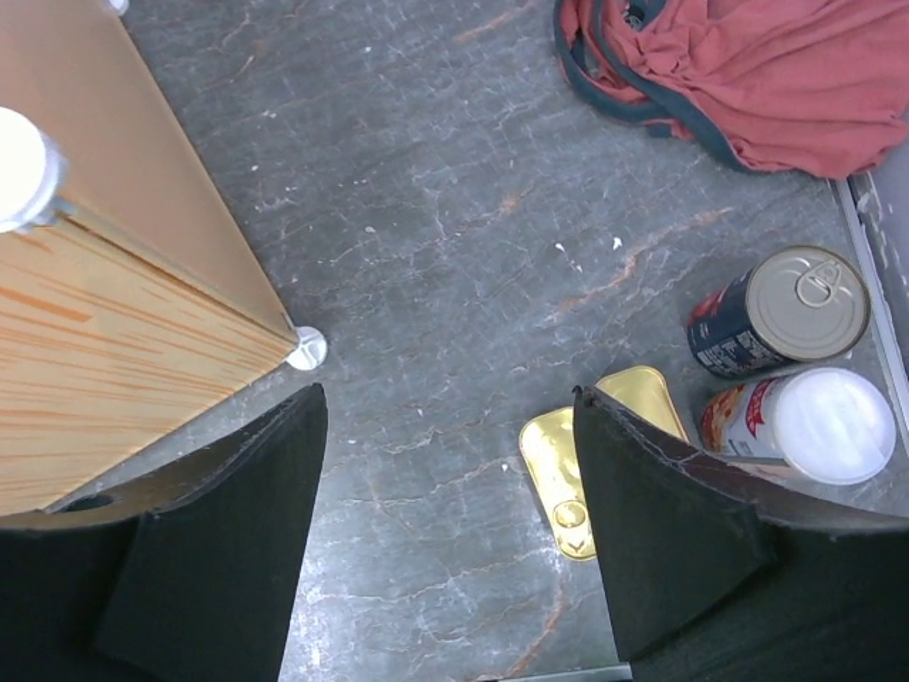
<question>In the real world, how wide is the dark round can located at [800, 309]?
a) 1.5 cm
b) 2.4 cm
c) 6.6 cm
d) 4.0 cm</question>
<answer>c)</answer>
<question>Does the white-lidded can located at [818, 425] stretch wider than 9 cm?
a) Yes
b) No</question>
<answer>b)</answer>
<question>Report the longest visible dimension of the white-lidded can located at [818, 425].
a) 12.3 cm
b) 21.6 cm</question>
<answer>a)</answer>
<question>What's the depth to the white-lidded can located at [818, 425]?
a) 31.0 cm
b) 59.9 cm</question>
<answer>a)</answer>
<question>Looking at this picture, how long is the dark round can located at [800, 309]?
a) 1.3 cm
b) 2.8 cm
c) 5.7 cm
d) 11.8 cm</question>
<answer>d)</answer>
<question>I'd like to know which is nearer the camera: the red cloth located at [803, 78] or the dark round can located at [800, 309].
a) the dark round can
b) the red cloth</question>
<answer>a)</answer>
